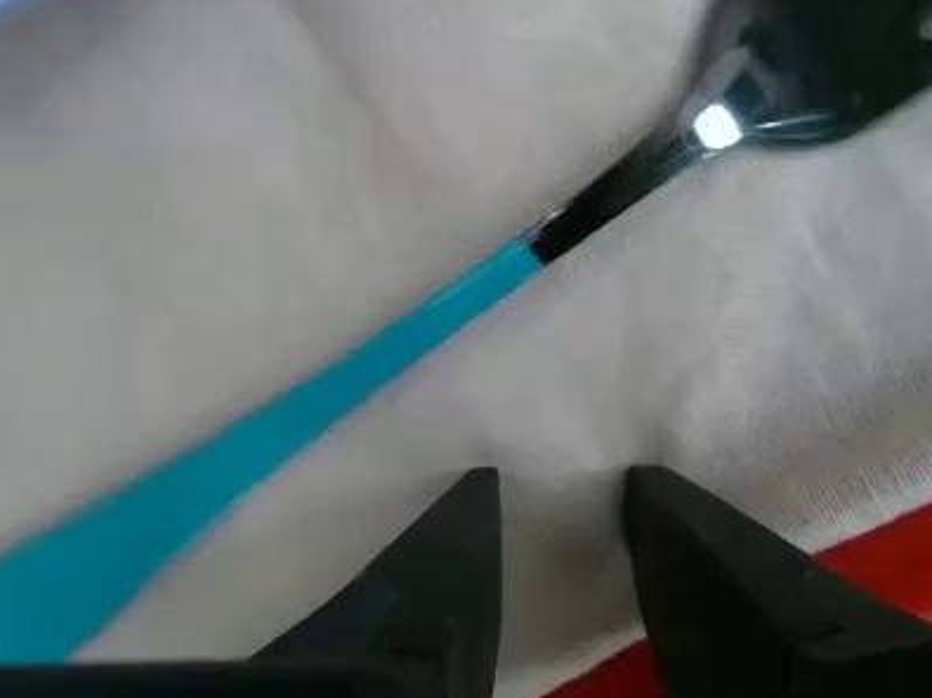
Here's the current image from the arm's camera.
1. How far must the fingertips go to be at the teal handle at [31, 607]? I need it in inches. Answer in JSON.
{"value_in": 3.0}
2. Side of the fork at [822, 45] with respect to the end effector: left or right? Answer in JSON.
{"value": "right"}
